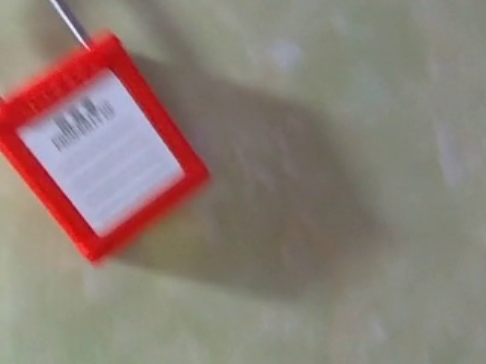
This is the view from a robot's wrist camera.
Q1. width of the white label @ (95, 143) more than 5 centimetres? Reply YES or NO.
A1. NO.

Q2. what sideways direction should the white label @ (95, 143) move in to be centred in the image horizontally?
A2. Right.

